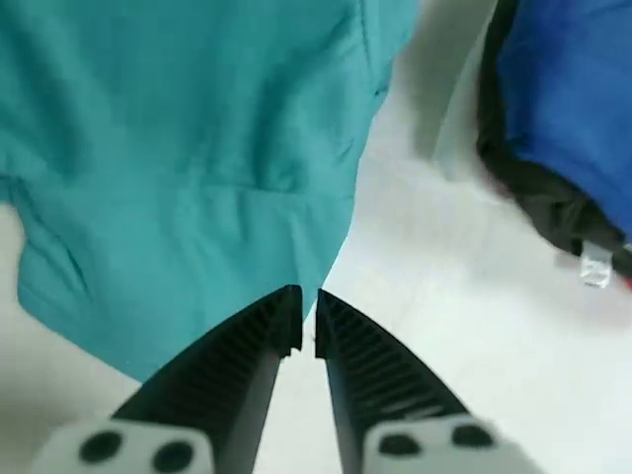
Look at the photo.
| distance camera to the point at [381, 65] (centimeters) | 22 |
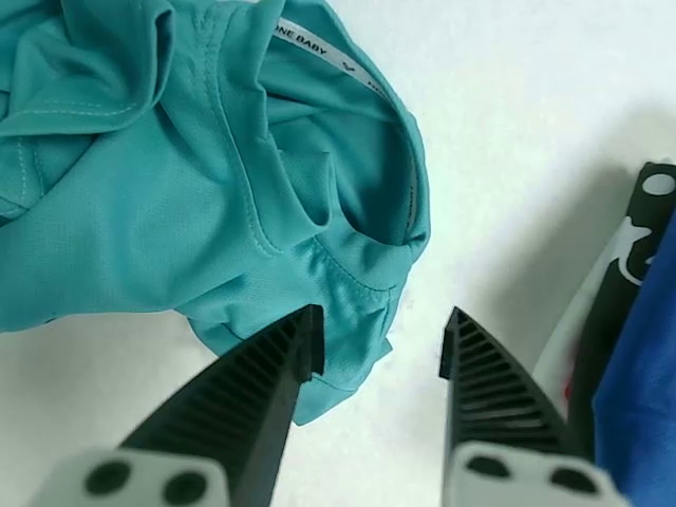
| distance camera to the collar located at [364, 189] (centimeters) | 21 |
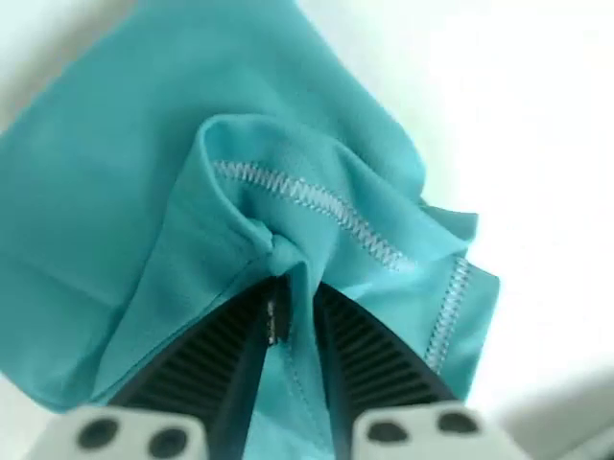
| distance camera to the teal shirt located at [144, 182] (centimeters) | 15 |
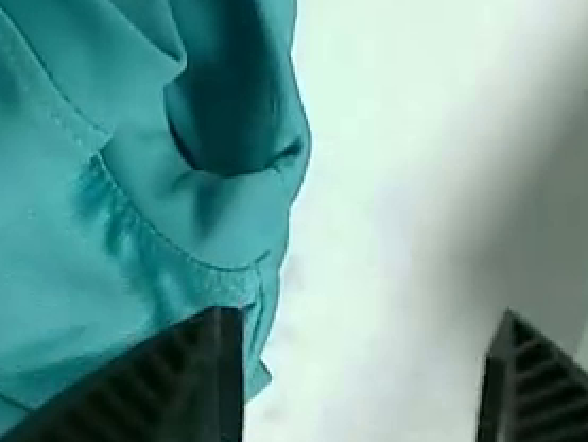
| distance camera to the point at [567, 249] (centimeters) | 22 |
